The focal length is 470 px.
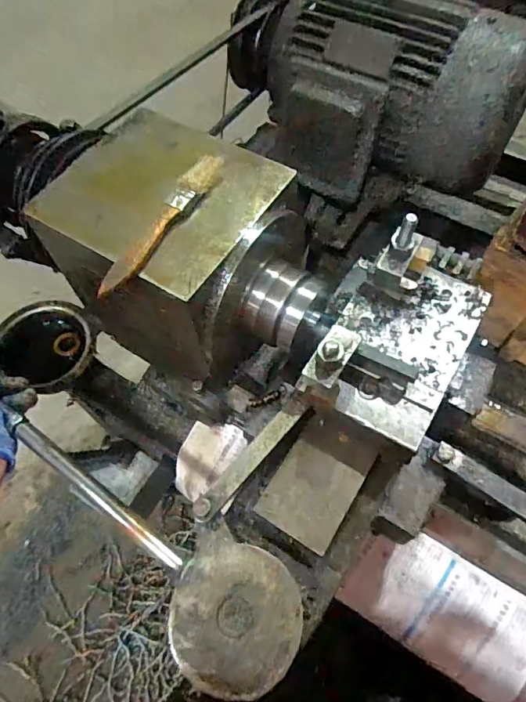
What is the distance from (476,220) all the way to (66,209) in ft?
2.060

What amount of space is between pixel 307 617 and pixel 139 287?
292 millimetres

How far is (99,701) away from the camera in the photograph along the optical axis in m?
1.062

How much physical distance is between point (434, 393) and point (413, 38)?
0.394 m

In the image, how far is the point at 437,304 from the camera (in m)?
0.439

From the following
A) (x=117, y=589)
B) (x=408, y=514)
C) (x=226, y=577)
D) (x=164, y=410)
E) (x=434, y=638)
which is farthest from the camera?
(x=117, y=589)

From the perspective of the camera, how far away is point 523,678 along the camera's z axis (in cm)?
44.8

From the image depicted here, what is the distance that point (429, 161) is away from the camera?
0.552 m

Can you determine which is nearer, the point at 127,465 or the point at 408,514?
the point at 408,514

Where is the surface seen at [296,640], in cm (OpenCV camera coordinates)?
(2.4, 21.1, 34.1)

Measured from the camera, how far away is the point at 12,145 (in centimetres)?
49.6

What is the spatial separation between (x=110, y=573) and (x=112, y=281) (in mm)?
1080

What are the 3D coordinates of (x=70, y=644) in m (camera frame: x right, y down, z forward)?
(-0.459, 0.701, 1.117)

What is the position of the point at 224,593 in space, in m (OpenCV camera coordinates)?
(-0.030, 0.187, 0.360)

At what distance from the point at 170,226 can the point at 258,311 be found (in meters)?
0.098

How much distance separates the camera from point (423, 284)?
446 mm

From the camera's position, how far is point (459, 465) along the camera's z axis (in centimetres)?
41.2

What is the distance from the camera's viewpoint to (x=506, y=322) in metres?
0.573

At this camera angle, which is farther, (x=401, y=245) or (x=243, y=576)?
(x=401, y=245)

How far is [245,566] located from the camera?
0.368 metres

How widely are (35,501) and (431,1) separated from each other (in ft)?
4.454

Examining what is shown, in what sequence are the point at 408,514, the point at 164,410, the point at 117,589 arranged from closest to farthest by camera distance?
1. the point at 408,514
2. the point at 164,410
3. the point at 117,589

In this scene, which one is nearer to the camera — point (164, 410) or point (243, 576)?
point (243, 576)
